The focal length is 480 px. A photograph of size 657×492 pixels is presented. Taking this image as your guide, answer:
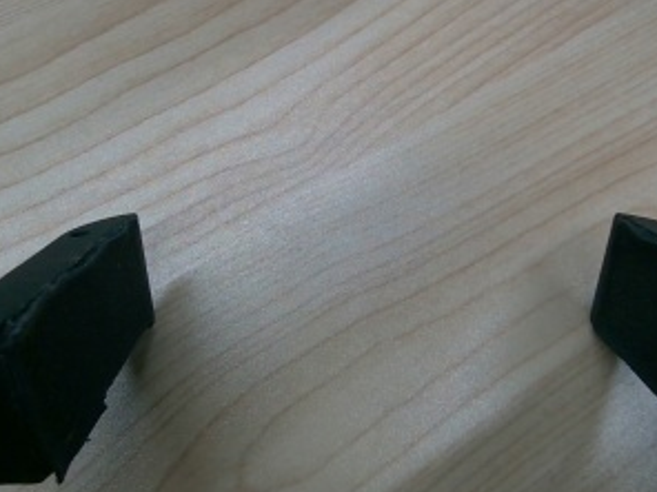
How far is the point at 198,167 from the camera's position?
0.373ft

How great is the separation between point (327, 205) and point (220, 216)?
0.024m

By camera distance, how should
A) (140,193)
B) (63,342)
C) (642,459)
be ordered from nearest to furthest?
(63,342) < (642,459) < (140,193)

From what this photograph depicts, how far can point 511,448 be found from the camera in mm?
89

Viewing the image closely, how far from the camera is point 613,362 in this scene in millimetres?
95

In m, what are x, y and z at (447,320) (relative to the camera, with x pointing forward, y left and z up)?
(0.099, -0.025, -0.015)

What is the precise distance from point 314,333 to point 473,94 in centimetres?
7.3

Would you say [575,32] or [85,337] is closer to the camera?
[85,337]

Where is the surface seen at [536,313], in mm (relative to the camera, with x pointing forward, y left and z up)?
(99, -43, -14)

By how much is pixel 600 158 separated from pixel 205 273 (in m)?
0.096

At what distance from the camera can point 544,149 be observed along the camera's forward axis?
11.5 centimetres

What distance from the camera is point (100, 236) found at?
0.080 m

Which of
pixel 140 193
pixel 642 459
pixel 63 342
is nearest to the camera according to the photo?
pixel 63 342

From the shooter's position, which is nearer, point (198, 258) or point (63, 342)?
point (63, 342)

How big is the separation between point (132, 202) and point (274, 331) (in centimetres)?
4.5

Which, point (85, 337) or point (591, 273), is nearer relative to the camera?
point (85, 337)

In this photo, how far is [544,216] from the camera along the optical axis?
4.24 inches

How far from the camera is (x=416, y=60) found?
12.5 centimetres

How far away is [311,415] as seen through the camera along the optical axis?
9.2 centimetres

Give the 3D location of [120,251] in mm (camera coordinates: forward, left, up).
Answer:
(80, 34, -1)

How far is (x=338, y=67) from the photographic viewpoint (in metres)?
0.125

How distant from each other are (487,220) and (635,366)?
0.137 ft
